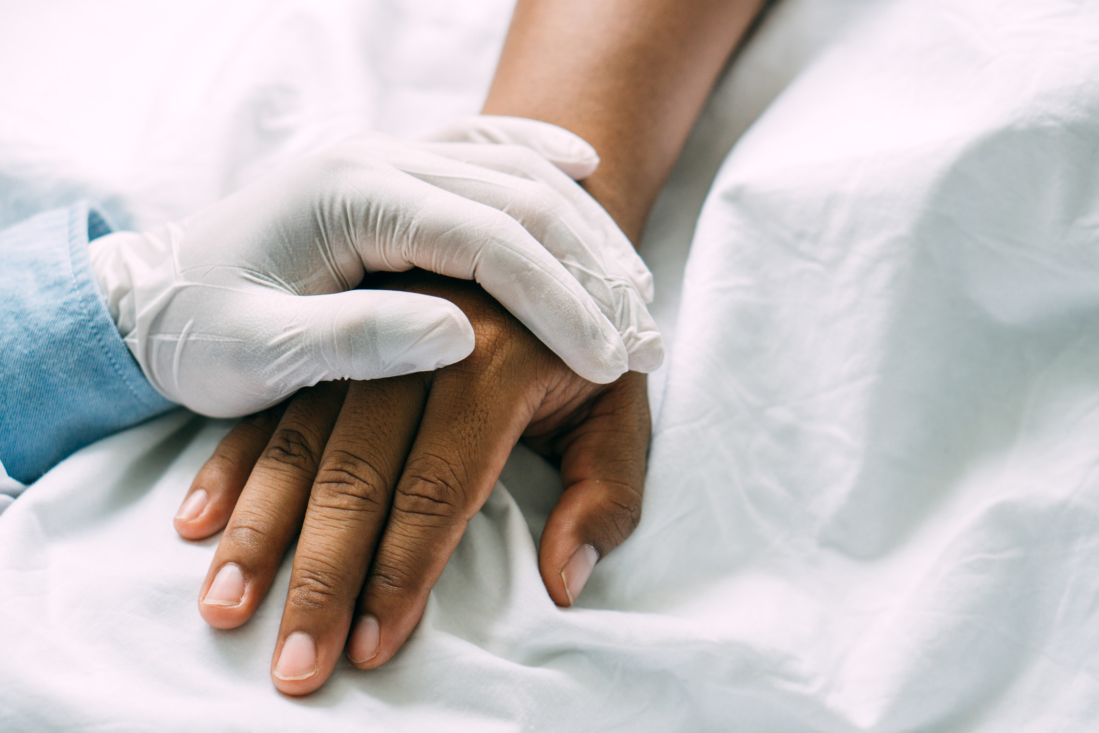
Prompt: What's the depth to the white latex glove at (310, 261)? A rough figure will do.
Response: 9 inches

